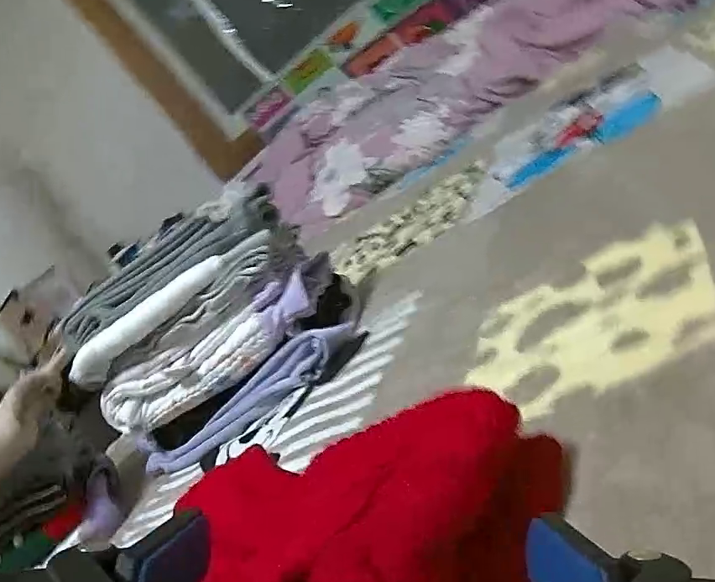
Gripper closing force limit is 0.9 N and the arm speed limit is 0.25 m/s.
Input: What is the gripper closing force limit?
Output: 0.9 N
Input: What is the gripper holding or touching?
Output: Seemingly a red fuzzy cloth
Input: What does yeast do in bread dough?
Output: Makes it rise
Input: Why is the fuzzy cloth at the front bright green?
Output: The fuzzy cloth at the front is red, not green.
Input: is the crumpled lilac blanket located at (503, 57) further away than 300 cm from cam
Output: no
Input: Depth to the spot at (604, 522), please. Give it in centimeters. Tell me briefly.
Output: The camera sees the spot at (604, 522) at a depth of 17 cm.
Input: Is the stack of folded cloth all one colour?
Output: No, it has several colours
